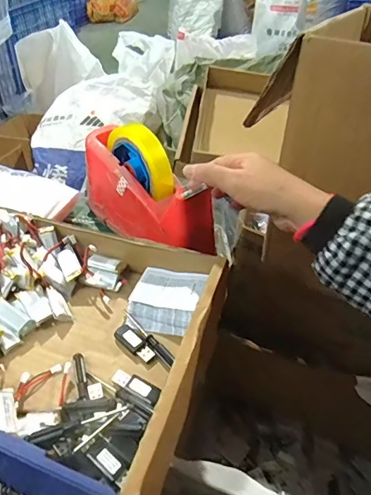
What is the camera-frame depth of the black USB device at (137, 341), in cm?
39.7
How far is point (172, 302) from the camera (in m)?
0.409
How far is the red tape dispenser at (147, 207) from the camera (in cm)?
47.9
